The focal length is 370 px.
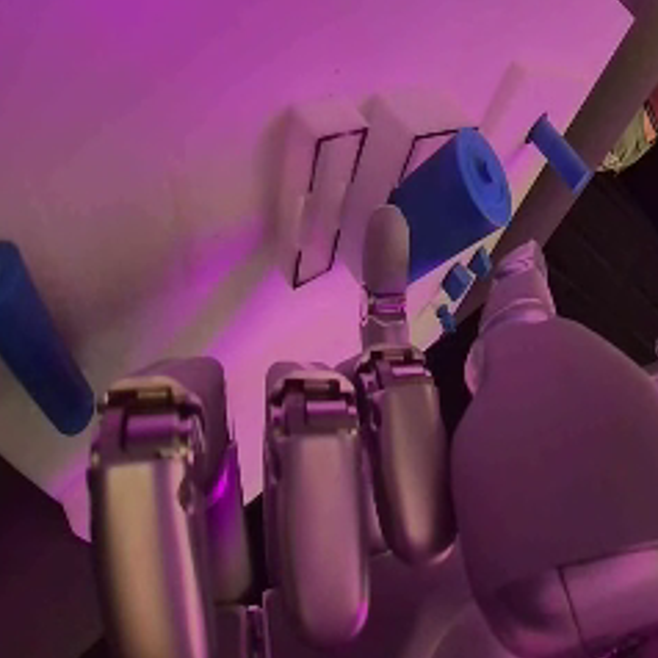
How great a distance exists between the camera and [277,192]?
120 mm

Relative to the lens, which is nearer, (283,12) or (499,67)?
(283,12)

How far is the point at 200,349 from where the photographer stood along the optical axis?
5.75 inches

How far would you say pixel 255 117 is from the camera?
96mm

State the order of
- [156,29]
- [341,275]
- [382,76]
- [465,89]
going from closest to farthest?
1. [156,29]
2. [382,76]
3. [465,89]
4. [341,275]

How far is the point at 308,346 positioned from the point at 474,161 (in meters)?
0.130

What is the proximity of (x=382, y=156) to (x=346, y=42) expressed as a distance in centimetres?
3.3

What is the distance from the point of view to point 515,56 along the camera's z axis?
0.138 m

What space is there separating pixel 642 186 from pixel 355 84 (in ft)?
8.313

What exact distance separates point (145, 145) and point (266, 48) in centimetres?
3.4

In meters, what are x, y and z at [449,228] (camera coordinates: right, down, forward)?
(0.038, -0.027, 0.113)

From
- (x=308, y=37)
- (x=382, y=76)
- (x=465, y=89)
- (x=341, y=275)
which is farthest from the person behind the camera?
(x=341, y=275)

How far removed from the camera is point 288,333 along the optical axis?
7.35 inches

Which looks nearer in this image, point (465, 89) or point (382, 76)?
point (382, 76)

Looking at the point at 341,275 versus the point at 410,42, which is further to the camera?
the point at 341,275

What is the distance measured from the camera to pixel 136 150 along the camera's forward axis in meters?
0.081

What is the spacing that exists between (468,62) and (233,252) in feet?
0.351

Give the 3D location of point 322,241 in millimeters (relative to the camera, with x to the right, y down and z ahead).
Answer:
(-3, -25, 133)

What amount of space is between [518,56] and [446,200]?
91 millimetres

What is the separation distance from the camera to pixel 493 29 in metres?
0.119

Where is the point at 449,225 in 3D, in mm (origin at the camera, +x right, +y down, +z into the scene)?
(38, -27, 112)

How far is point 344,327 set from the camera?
0.227 meters

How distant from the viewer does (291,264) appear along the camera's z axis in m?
0.132
